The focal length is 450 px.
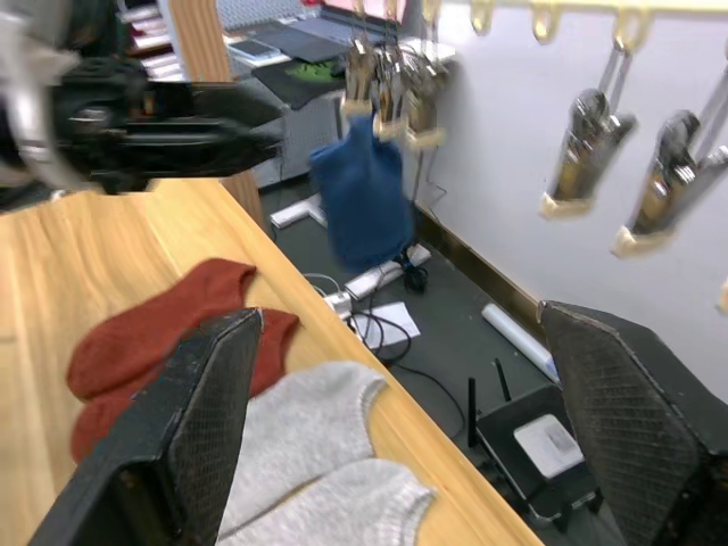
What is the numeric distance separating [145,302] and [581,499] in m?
0.874

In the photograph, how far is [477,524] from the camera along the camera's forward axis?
0.893ft

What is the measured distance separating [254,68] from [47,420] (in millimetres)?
934

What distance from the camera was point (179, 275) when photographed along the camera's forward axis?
0.446 metres

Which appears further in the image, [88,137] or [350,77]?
[350,77]

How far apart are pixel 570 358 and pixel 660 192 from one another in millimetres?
154

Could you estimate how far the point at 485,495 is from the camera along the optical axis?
0.285 meters

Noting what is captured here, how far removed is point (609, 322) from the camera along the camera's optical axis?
3.19 inches

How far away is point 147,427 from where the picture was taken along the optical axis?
0.063m

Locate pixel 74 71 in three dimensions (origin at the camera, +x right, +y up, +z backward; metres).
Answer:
(-0.129, 0.087, -0.194)

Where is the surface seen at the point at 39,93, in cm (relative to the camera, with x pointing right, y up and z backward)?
(-13.6, 7.2, -18.2)

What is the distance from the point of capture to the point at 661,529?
0.065 meters

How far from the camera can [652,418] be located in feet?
0.215

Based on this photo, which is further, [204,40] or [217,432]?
[204,40]

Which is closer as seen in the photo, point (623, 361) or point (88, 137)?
point (623, 361)

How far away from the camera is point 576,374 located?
0.292 ft

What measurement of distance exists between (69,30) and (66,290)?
31.4 centimetres

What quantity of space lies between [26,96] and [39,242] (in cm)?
39.6

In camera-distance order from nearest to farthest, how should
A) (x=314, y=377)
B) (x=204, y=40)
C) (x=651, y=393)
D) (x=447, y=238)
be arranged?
(x=651, y=393) → (x=314, y=377) → (x=204, y=40) → (x=447, y=238)

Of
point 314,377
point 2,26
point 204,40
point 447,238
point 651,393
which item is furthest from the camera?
point 447,238

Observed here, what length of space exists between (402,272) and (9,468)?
1114mm

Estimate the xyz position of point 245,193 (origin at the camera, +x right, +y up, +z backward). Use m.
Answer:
(-0.162, 0.100, -0.598)

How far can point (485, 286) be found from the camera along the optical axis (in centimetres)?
127.1
